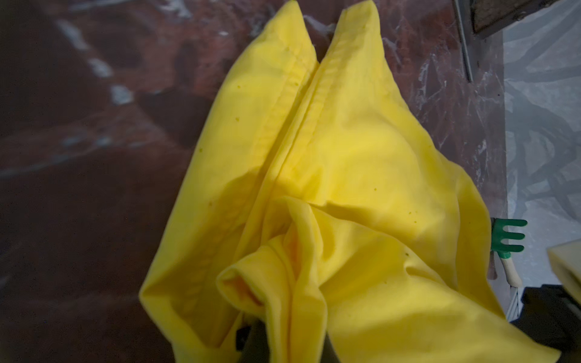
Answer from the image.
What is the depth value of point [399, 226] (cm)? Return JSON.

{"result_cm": 15.7}

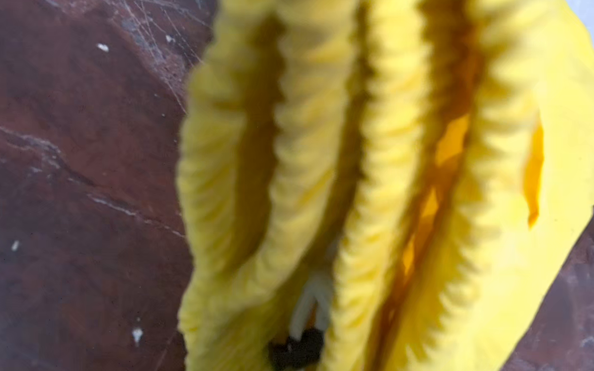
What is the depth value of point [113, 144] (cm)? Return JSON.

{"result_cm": 12.1}

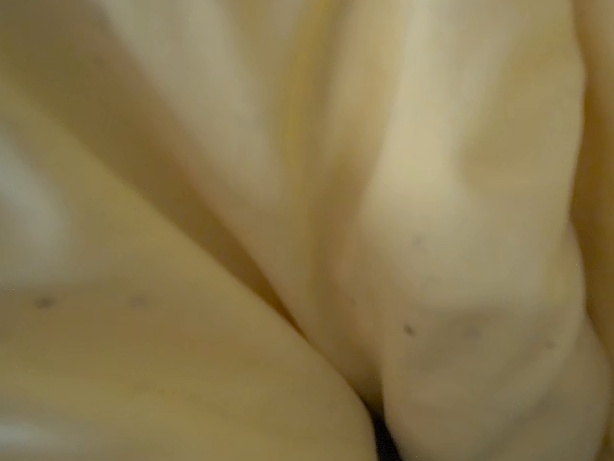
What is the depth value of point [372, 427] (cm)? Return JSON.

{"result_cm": 8.3}

